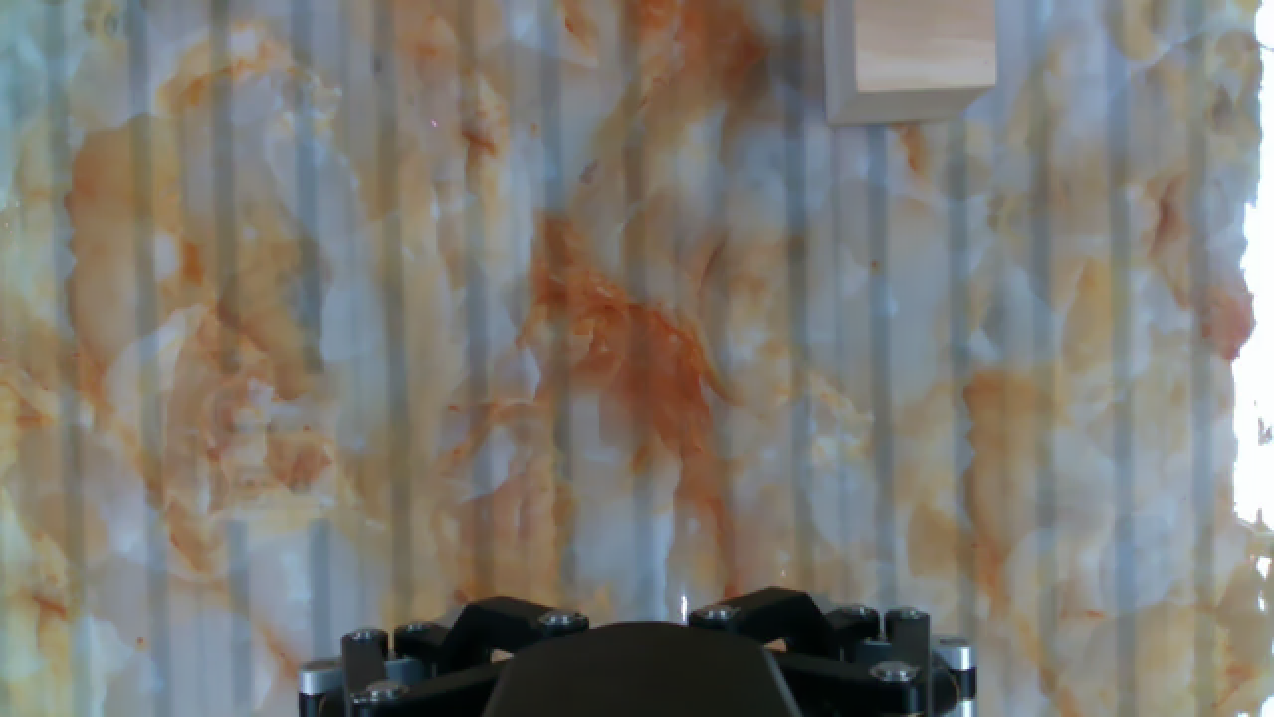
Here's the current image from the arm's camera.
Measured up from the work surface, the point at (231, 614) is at 0.000 m.
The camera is 0.446 m above the work surface.
